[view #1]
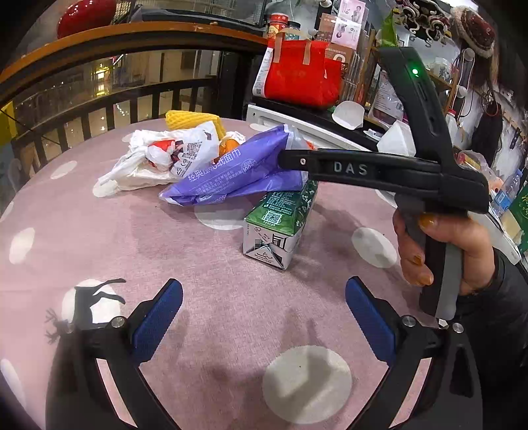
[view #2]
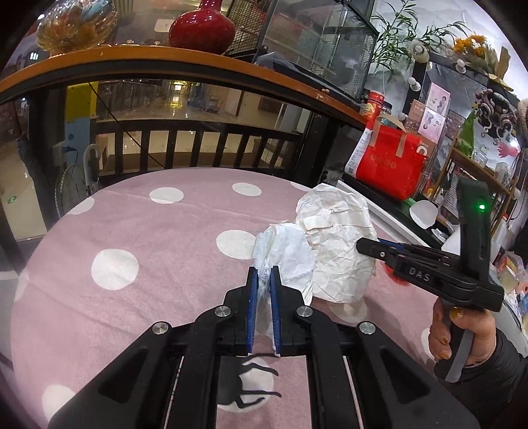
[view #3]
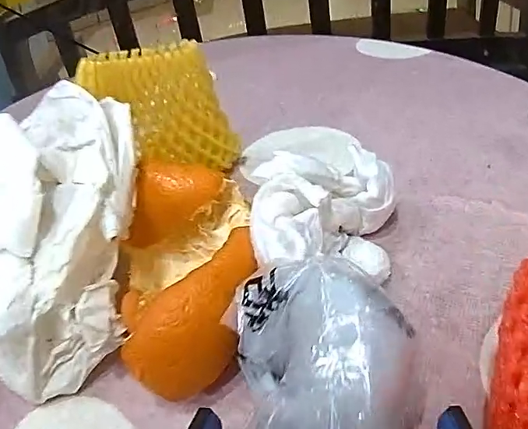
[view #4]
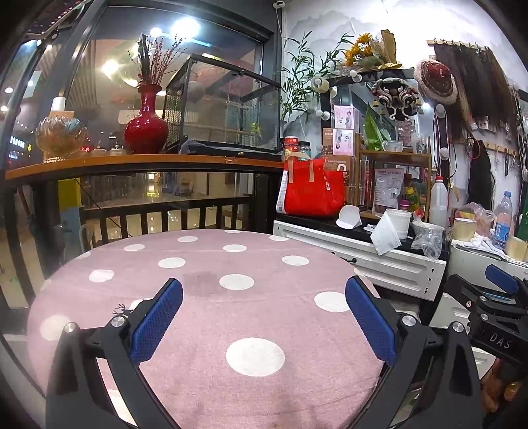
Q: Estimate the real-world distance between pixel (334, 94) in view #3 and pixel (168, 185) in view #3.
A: 189 mm
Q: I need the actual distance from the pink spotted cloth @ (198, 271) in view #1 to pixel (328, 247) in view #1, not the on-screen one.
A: 139 mm
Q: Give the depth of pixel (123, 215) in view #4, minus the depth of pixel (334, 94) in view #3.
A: 668 mm
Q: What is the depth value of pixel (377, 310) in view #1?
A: 75 mm
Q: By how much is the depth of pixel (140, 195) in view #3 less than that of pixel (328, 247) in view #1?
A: 31 mm
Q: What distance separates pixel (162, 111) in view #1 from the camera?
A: 952 mm
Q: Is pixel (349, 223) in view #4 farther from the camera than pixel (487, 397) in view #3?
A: yes
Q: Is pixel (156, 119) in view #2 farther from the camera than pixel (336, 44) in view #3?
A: yes
